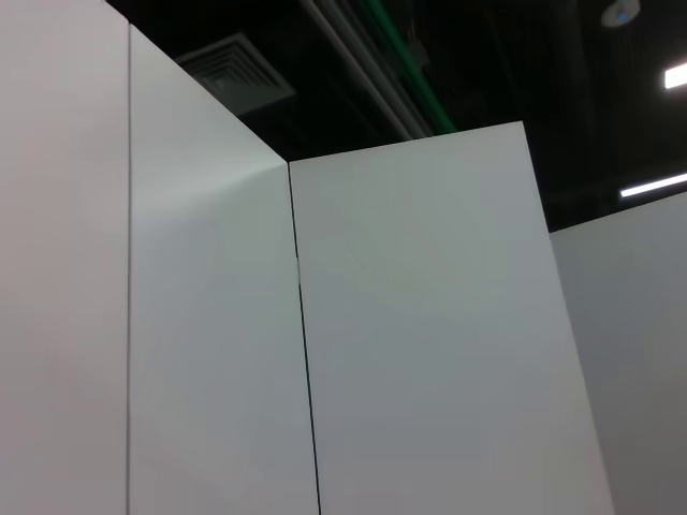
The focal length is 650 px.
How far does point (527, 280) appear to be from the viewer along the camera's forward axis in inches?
36.80

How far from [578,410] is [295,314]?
404 millimetres

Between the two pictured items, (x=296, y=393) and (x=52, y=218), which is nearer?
(x=52, y=218)

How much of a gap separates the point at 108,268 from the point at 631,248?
1219 mm

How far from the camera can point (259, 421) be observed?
766 mm

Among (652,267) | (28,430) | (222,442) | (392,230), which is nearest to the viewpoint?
(28,430)

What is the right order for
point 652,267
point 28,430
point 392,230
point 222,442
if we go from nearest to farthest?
point 28,430
point 222,442
point 392,230
point 652,267

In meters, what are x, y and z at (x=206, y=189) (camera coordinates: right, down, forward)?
(-0.152, -0.084, 0.769)

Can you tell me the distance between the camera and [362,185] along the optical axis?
102.3cm

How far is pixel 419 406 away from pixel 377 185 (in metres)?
0.346

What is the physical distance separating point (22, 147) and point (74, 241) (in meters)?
0.083

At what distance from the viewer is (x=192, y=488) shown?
0.617m

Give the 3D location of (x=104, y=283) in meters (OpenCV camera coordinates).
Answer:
(-0.198, 0.020, 0.561)

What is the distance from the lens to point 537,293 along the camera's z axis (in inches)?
36.49

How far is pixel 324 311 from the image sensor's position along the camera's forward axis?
954 millimetres

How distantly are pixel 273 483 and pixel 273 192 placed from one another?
419 millimetres

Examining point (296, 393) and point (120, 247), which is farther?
point (296, 393)

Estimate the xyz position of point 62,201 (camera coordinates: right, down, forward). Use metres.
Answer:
(-0.222, -0.048, 0.536)

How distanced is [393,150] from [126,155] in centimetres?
51.1

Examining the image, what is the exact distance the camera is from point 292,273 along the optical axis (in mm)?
976

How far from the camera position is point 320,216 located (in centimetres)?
101.2

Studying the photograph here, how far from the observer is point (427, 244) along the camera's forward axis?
3.190ft
